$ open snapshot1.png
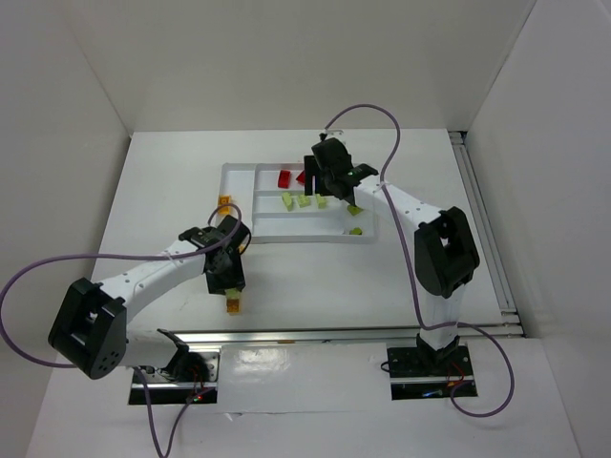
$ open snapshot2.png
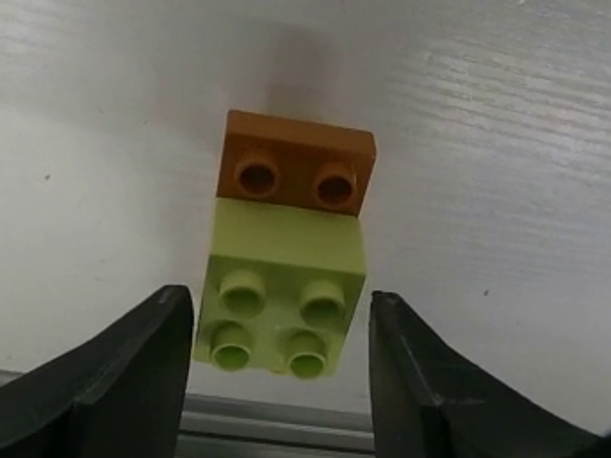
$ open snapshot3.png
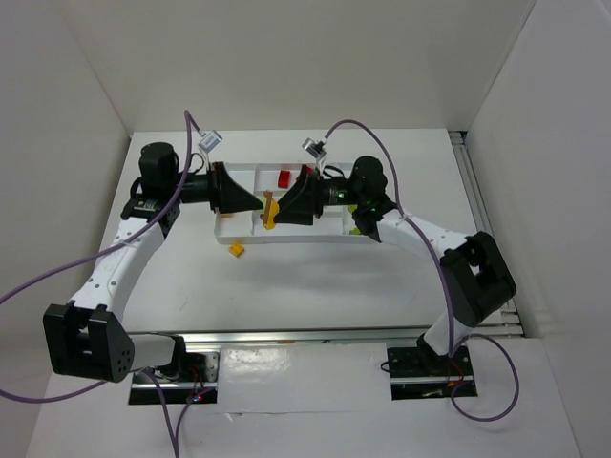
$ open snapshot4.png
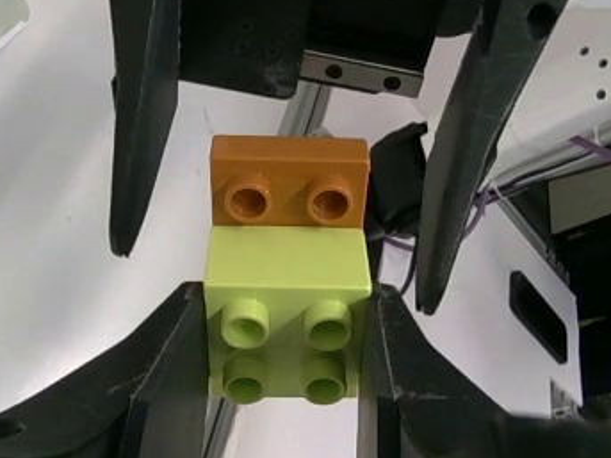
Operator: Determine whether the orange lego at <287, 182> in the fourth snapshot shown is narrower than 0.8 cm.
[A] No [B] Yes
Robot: [A]
